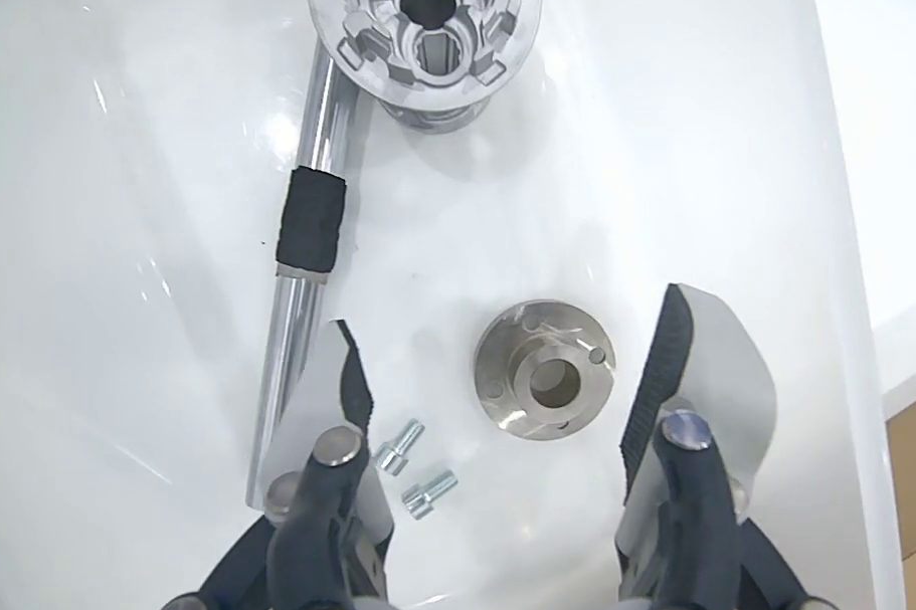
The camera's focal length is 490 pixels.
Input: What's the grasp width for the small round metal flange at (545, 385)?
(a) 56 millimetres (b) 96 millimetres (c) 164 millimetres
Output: a
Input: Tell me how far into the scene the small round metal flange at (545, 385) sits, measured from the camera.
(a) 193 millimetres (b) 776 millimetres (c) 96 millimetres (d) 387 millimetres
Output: a
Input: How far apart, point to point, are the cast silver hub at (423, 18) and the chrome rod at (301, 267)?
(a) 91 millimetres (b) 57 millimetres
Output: a
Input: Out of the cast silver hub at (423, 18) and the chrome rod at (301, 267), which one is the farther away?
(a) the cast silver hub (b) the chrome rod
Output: b
